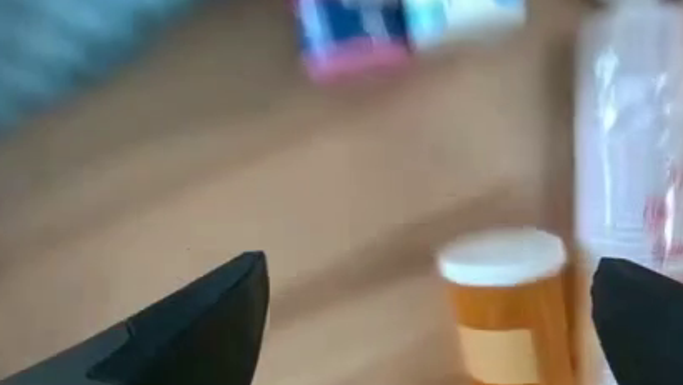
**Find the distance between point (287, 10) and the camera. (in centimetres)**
21.7 centimetres

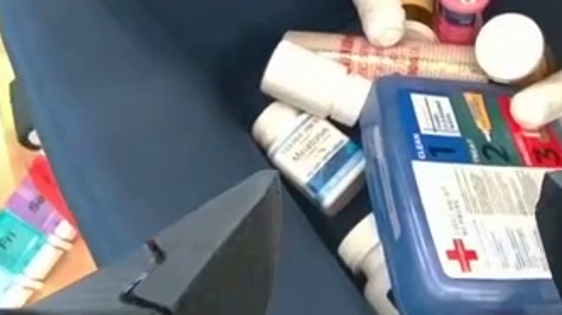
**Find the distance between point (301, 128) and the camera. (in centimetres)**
39.1 centimetres

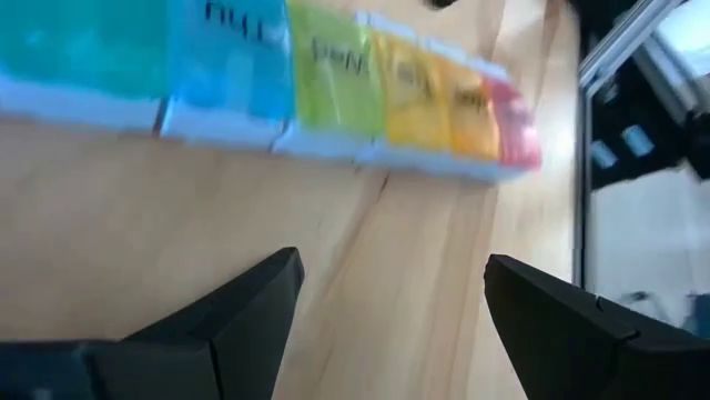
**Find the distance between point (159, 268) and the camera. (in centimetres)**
10.6 centimetres

